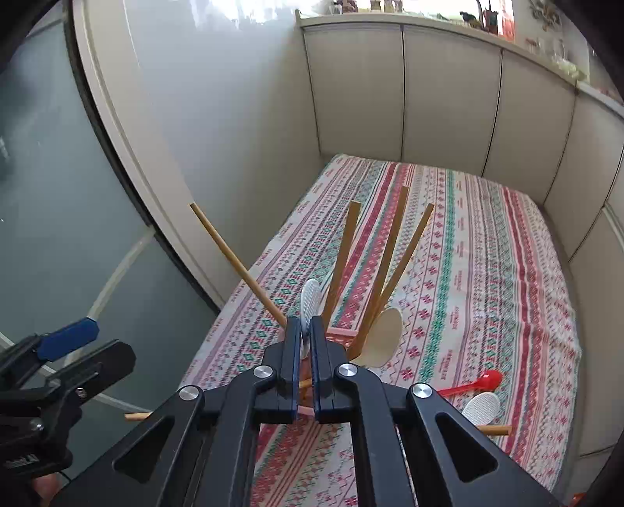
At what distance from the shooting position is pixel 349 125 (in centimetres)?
94.1

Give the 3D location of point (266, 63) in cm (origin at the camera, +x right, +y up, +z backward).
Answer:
(-11.9, 63.0, -55.2)

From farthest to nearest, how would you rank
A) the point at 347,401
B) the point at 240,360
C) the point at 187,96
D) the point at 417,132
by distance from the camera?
the point at 417,132
the point at 187,96
the point at 240,360
the point at 347,401

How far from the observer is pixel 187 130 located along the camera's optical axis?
0.412 meters

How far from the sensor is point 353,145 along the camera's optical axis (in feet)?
3.321

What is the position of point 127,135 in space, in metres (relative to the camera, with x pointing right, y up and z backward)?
(-0.219, 0.157, -0.203)

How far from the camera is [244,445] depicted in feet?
0.155

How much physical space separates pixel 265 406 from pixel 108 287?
296 millimetres

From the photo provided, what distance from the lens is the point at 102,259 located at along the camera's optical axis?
0.228 m

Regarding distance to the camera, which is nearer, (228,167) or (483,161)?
(228,167)

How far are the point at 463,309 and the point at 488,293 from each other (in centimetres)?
6.5

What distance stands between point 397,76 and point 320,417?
1049 mm

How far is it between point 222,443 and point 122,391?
38.1cm

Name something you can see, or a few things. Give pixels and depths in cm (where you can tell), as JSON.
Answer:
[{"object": "wooden chopstick", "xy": [495, 430]}, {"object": "small red plastic spoon", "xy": [478, 382], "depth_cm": 21.5}, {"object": "tabletop", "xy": [488, 250], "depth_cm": 34.4}, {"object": "white perforated plastic paddle", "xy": [482, 408], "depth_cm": 19.2}]

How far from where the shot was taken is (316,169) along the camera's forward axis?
113.1cm

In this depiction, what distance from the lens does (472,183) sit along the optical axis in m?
0.457

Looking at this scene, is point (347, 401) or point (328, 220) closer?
point (347, 401)

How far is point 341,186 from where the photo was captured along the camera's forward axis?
1.642ft
